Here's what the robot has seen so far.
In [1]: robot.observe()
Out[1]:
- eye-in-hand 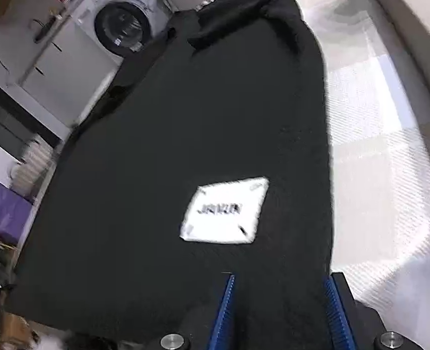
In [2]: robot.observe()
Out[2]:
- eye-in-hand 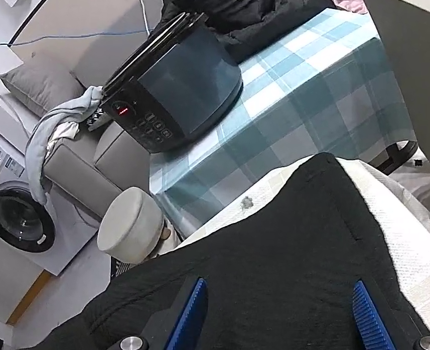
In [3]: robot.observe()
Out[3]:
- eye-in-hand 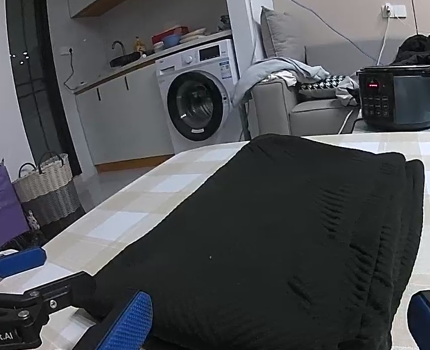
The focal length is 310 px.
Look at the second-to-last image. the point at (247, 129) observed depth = 59.2 cm
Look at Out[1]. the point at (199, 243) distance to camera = 18.9 cm
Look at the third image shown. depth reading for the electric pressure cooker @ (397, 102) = 83.4 cm
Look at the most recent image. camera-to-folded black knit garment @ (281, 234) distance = 25.5 cm
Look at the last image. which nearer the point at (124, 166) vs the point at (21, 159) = the point at (21, 159)
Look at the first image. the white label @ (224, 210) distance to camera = 19.3 cm
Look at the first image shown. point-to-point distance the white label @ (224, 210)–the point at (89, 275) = 14.8 cm
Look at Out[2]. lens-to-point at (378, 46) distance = 51.7 cm
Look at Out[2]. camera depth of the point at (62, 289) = 191.8 cm
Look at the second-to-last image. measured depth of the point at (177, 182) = 63.3 cm
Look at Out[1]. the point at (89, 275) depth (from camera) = 25.1 cm
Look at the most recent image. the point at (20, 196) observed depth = 165.3 cm
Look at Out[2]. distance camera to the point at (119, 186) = 152.3 cm
